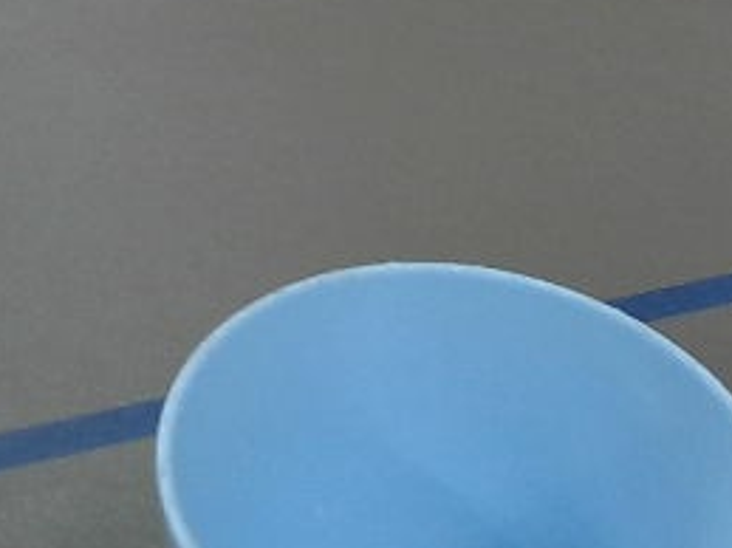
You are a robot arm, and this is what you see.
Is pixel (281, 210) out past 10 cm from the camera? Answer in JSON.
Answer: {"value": true}
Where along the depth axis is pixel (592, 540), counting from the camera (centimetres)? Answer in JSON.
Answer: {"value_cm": 20.2}
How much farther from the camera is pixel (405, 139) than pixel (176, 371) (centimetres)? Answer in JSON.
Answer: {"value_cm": 9.1}
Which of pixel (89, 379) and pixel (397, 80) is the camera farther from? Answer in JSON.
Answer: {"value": "pixel (397, 80)"}
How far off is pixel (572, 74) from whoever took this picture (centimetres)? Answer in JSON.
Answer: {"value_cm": 43.1}
